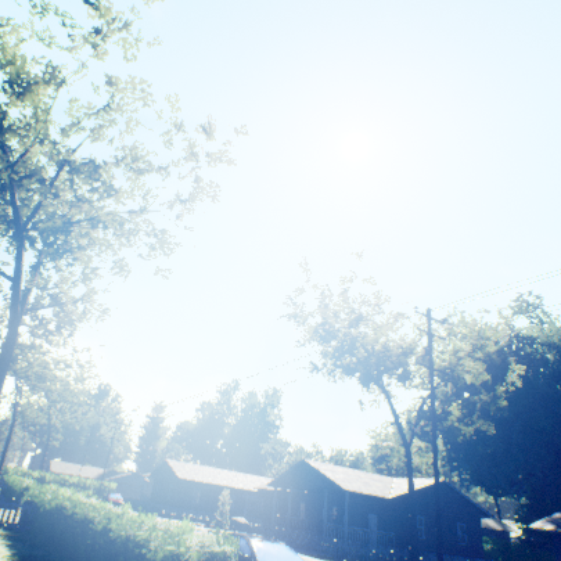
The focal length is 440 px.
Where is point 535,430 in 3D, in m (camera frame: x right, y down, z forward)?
(28.03, 16.83, 51.61)

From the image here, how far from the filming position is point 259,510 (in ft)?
180

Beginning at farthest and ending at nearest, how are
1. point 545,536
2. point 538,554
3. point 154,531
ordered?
point 545,536
point 538,554
point 154,531

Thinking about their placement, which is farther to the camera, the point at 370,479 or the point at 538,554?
the point at 538,554

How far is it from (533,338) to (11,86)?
55.1m

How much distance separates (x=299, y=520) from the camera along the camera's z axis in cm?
4448

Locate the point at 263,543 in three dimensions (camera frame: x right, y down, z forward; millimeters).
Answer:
(-501, 7001, 11584)

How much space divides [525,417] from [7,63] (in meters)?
55.8

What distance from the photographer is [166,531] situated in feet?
23.1

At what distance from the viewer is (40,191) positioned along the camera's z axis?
20.8 meters

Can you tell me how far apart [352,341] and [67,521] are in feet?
83.3

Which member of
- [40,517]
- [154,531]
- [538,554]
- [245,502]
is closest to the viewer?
[154,531]

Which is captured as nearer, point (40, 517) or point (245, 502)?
point (40, 517)

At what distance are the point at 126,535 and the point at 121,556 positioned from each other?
337 mm

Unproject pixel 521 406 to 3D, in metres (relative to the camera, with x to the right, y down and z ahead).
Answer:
(26.71, 14.32, 51.96)

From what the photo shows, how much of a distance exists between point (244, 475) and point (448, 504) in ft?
107

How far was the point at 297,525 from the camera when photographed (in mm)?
41277

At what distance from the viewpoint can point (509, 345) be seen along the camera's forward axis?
53.8m

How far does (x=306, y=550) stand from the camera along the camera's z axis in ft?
109

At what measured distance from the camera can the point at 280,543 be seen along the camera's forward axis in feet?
39.2

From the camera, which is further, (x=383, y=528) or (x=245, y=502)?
(x=245, y=502)

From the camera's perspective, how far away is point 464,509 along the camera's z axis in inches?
1565

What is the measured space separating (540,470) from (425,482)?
1946 cm
